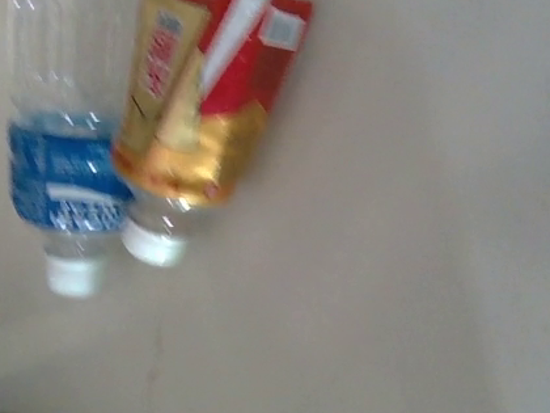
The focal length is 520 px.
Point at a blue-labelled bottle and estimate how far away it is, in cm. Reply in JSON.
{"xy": [70, 15], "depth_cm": 28.5}
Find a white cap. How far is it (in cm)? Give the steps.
Pixel: (160, 251)
Edge pixels: (122, 235), (181, 256)
Size in pixels = √((181 - 122)² + (256 - 235)²) = 63 px
True size ≈ 2.9 cm
Depth = focal length · true size / size in pixels = 520 · 2.9 / 63 = 23.9 cm
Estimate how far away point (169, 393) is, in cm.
31.6
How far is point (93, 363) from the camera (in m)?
0.348
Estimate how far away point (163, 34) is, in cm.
18.4
